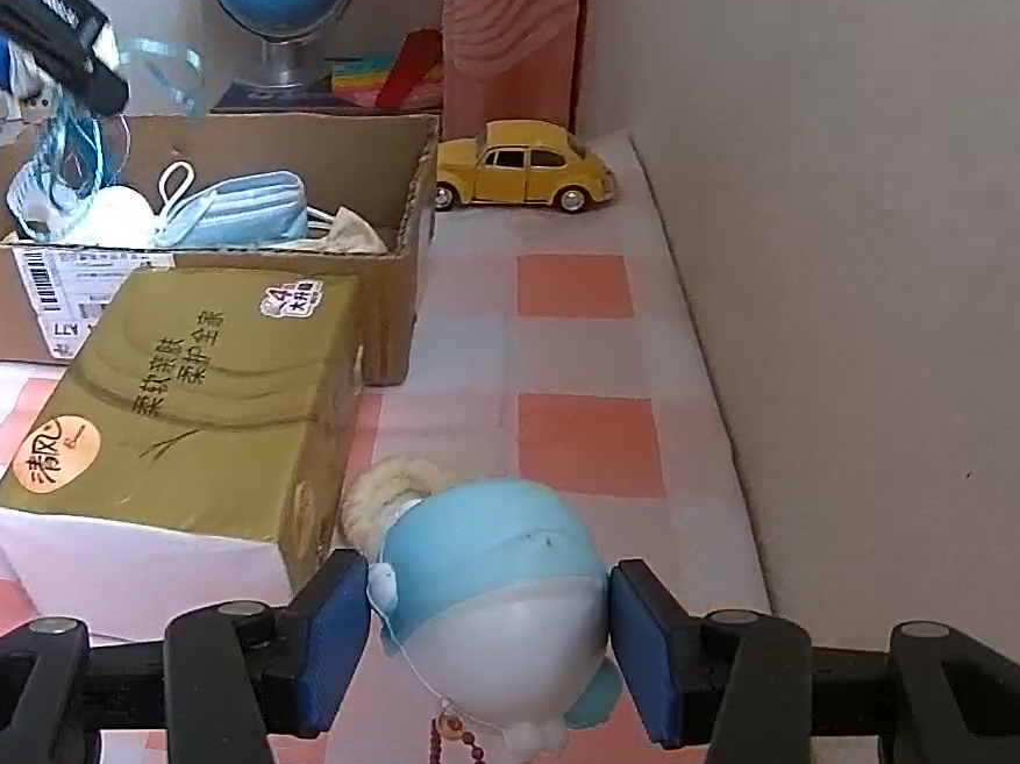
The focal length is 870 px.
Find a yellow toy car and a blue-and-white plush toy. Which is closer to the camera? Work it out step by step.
Yellow toy car: at (522, 165), depth ≈ 47.6 cm
Blue-and-white plush toy: at (493, 601), depth ≈ 12.6 cm
Compare the depths: 12.6 < 47.6
Closer: blue-and-white plush toy
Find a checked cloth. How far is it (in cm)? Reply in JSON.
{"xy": [592, 444], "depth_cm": 33.6}
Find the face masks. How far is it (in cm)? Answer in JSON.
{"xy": [243, 206], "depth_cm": 39.4}
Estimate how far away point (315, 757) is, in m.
0.23
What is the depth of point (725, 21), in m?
0.37
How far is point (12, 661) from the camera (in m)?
0.07
